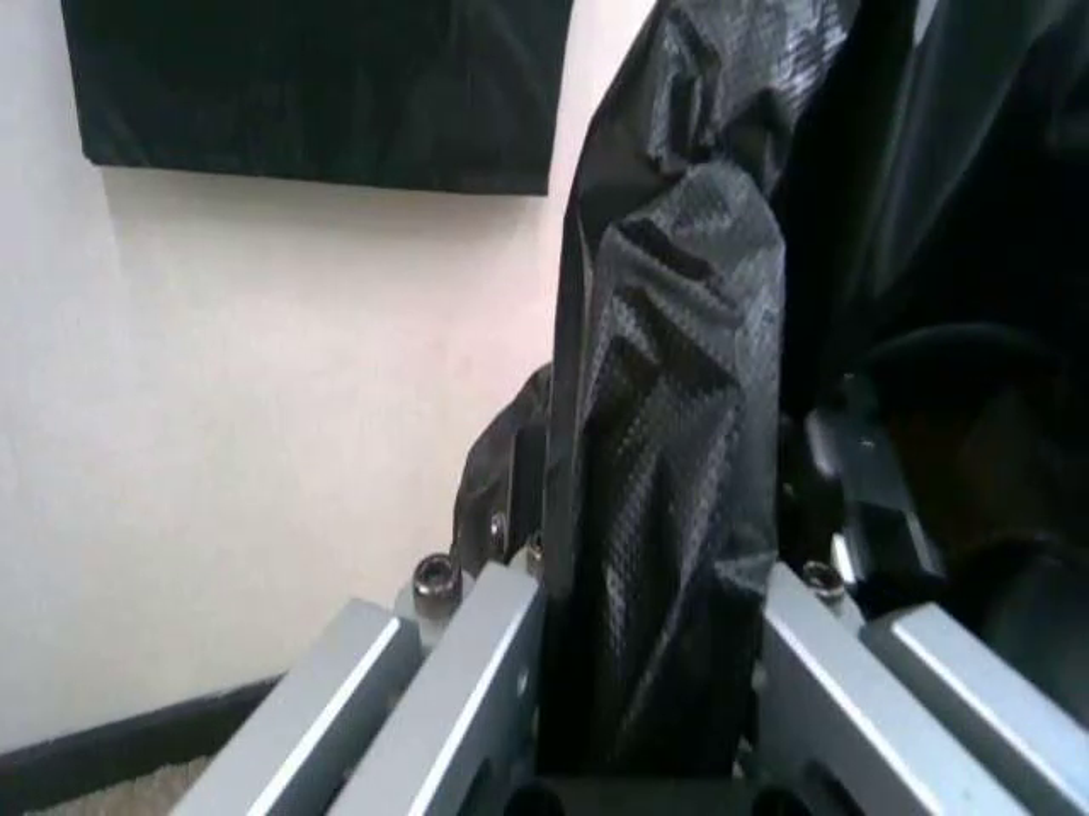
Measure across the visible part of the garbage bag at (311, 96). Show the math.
Real size ≈ 30.5 cm
Edge pixels: (77, 96), (557, 96)
Size in pixels = 557 − 77 = 480 px
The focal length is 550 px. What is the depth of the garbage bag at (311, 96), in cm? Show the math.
Distance = focal length × real size / size in pixels = 550 × 30.5 / 480 = 34.9 cm
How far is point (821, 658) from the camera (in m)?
0.071
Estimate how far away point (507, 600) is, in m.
0.082
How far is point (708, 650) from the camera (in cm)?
7.9
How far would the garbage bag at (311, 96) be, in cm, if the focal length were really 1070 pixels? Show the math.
Distance = focal length × real size / size in pixels = 1070 × 30.5 / 480 = 68.0 cm
